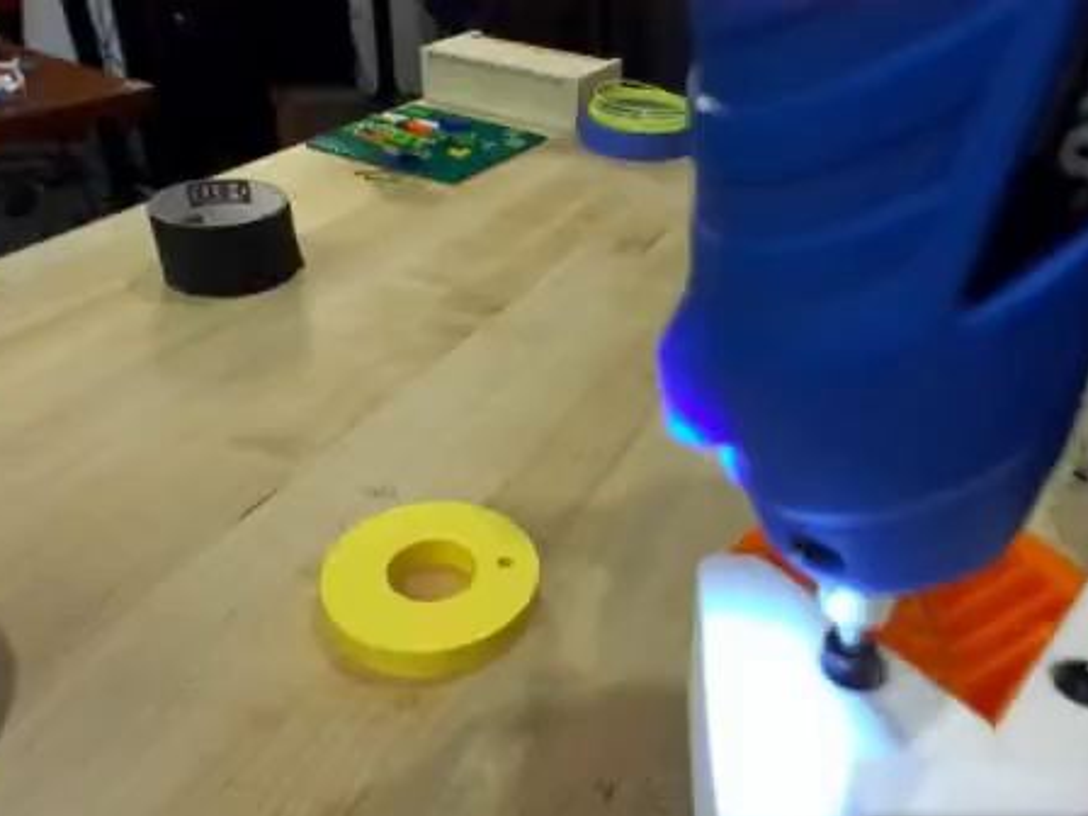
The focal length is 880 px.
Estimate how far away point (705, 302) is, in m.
0.112
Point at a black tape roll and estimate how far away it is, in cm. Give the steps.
Position in the image: (224, 234)
Edge pixels: (158, 252), (292, 220)
Size in pixels = sqrt((292 - 158)^2 + (252 - 220)^2) = 138 px
Real size: about 8.3 cm
Depth = focal length * real size / size in pixels = 880 * 8.3 / 138 = 52.9 cm
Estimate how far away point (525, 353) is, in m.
0.547
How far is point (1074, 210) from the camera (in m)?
0.093
